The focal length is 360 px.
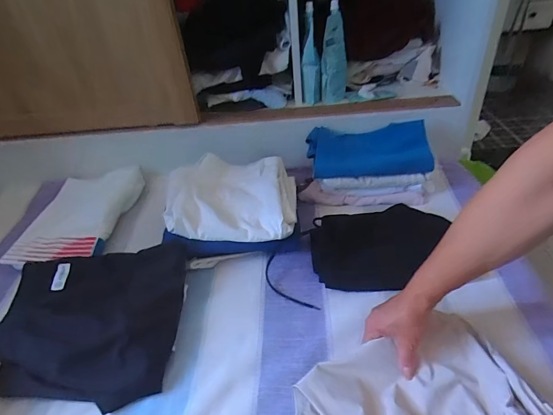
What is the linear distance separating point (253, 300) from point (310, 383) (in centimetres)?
18.7

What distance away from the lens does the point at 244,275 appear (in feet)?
2.201

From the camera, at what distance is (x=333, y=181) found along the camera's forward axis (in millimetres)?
749

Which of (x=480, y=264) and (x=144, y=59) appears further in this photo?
(x=144, y=59)

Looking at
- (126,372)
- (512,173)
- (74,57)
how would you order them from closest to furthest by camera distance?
(512,173)
(126,372)
(74,57)

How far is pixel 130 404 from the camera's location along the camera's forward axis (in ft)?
1.686

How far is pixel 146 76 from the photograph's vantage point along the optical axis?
813mm

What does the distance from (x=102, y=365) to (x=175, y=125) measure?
0.525m

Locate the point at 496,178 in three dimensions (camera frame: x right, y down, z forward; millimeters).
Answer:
(225, -30, 365)

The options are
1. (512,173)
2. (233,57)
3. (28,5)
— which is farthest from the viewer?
(233,57)

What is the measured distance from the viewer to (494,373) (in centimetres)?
46.1

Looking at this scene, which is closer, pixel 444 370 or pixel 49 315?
pixel 444 370

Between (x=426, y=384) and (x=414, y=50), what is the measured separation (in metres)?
0.727

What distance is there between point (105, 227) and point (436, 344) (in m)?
0.670

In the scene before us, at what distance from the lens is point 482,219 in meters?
0.378

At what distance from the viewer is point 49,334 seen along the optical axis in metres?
0.530

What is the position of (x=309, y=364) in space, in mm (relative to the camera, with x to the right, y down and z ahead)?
(49, 232, 530)

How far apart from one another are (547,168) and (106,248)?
2.460 feet

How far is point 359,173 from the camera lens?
74.0cm

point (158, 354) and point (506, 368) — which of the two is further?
point (158, 354)

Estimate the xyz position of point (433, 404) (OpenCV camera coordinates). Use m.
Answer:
(0.197, 0.247, 0.454)

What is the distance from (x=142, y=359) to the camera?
0.531 meters

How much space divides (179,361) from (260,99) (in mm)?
605
